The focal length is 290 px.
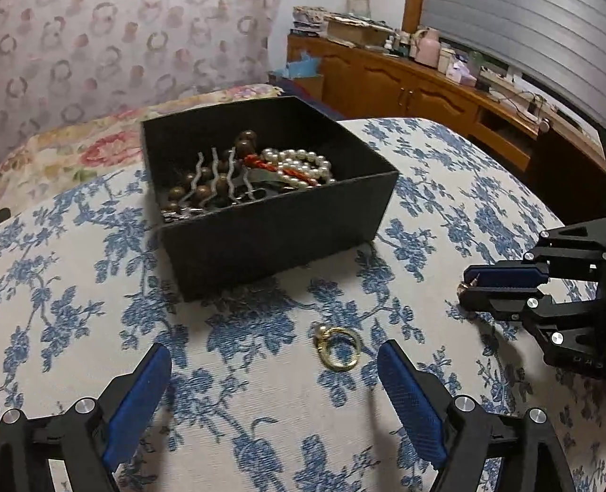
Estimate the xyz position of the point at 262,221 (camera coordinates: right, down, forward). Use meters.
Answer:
(-0.018, -0.011, 0.128)

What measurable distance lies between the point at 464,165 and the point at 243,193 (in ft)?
0.928

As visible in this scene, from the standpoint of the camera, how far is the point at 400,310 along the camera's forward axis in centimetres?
15.9

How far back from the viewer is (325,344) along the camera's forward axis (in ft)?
0.445

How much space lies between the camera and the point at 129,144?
82.9 centimetres

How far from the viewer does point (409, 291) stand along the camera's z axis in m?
0.169

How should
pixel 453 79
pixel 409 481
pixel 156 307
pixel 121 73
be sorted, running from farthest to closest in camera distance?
1. pixel 121 73
2. pixel 453 79
3. pixel 156 307
4. pixel 409 481

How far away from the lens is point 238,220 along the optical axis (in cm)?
12.0

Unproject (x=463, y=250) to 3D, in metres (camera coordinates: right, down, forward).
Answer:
(0.124, 0.002, 0.201)

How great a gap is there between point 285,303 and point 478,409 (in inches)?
4.33

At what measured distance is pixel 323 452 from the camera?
4.03 inches

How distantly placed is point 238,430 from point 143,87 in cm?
206.3

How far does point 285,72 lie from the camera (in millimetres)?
1638

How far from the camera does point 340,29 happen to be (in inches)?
56.30

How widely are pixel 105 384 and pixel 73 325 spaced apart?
0.146ft

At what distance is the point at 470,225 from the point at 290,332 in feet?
0.609

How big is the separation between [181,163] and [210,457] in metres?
0.198

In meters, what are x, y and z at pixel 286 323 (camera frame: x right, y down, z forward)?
(-0.008, 0.040, 0.145)

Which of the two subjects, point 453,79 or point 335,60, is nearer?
point 453,79

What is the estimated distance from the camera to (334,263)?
17.7 centimetres

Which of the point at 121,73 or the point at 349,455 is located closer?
the point at 349,455

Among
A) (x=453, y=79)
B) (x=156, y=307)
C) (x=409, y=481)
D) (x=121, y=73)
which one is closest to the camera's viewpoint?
(x=409, y=481)

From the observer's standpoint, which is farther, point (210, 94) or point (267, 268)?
point (210, 94)
